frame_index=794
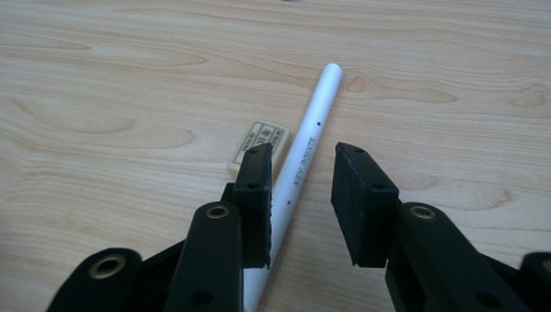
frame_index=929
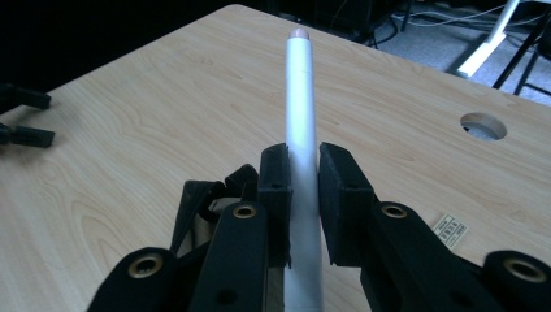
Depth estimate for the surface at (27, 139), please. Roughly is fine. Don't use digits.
three hundred forty-seven millimetres
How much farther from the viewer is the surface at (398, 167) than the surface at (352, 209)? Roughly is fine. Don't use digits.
two hundred thirty-nine millimetres
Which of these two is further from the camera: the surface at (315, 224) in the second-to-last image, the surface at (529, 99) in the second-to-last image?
the surface at (529, 99) in the second-to-last image
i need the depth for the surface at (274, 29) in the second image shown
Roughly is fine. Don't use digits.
five hundred forty-nine millimetres
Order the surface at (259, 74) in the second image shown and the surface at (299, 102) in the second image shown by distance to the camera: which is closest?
the surface at (299, 102) in the second image shown
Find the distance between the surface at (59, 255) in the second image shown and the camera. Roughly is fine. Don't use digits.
two hundred seventy-four millimetres
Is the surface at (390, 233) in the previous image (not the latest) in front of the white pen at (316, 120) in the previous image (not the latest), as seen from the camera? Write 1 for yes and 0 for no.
1
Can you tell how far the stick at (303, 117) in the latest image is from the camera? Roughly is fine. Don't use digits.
one hundred twelve millimetres
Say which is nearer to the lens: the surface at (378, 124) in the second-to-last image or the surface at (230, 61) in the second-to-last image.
the surface at (378, 124) in the second-to-last image
